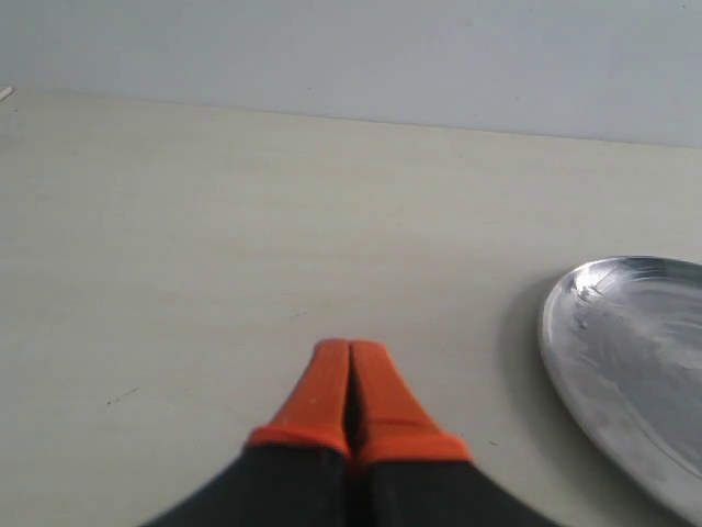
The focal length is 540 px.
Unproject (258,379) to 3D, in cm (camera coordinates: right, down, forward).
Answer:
(-5.5, 8.5, 32.8)

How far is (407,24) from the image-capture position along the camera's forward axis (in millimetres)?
595

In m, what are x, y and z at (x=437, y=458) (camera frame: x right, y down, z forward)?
(0.012, 0.030, 0.075)

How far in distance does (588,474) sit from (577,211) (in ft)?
0.974

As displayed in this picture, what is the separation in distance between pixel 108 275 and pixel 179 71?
0.317 metres

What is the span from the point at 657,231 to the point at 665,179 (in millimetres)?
126

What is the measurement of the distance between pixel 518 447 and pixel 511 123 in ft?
1.512

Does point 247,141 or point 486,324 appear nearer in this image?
point 486,324

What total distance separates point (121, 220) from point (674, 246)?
1.594ft

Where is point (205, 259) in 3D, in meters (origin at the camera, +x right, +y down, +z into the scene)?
(-0.111, 0.016, 0.418)

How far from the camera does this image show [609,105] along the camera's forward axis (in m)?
0.659

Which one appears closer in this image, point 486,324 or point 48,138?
point 486,324

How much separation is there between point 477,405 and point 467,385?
0.048ft

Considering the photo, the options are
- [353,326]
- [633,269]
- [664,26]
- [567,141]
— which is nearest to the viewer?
[353,326]

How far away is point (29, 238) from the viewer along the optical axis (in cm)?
42.0

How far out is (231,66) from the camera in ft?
2.035

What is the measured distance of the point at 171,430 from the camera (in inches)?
11.63

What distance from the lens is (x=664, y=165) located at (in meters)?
0.638

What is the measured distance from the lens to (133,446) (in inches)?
11.27

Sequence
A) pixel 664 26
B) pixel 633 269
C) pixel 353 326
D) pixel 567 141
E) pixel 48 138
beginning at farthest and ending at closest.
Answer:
1. pixel 567 141
2. pixel 664 26
3. pixel 48 138
4. pixel 633 269
5. pixel 353 326

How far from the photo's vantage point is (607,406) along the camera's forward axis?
1.065 feet

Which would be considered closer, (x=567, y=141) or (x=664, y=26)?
(x=664, y=26)

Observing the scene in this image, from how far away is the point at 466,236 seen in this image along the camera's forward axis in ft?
1.567
